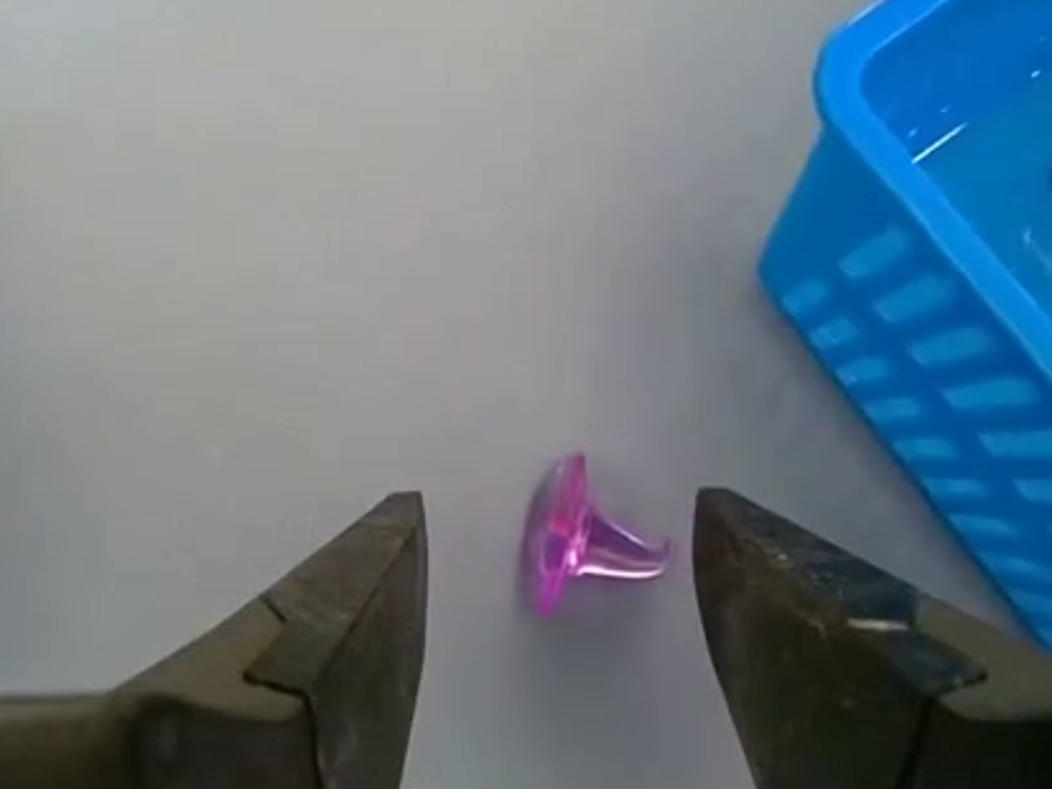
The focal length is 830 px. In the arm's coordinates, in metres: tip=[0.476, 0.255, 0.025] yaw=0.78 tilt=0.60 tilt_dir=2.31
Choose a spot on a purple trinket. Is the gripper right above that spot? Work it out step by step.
Purple trinket: pixel (579, 538)
Going straight down, the gripper lands at: (541, 550)
Gap right in the image ≈ 0.006 m
Gap up in the image ≈ 0.001 m
Image right, in the arm's axes = (cos(yaw), sin(yaw)) = (cos(0.78), sin(0.78)) = (0.711, 0.703)
Image up, in the arm's axes = (-sin(yaw), cos(yaw)) = (-0.703, 0.711)
Move = gap right × image right + gap up × image up = 0.006 × (0.711, 0.703) + 0.001 × (-0.703, 0.711) = (0.004, 0.005) m
New position = tip + move = (0.476, 0.255) + (0.004, 0.005) = (0.480, 0.260) m
Length of the move = √(0.004² + 0.005²) = 0.006 m
Lined up (within 0.02 m)? 0.006 < 0.02, so yes
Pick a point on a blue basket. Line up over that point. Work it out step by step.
Blue basket: pixel (1043, 329)
Going straight down, the gripper lands at: (541, 550)
Gap right in the image ≈ 0.042 m
Gap up in the image ≈ 0.017 m
Image right, in the arm's axes = (cos(yaw), sin(yaw)) = (cos(0.78), sin(0.78)) = (0.711, 0.703)
Image up, in the arm's axes = (-sin(yaw), cos(yaw)) = (-0.703, 0.711)
Move = gap right × image right + gap up × image up = 0.042 × (0.711, 0.703) + 0.017 × (-0.703, 0.711) = (0.018, 0.042) m
New position = tip + move = (0.476, 0.255) + (0.018, 0.042) = (0.494, 0.297) m
Length of the move = √(0.018² + 0.042²) = 0.046 m
Already lined up (within 0.02 m)? 0.046 ≥ 0.02, so no
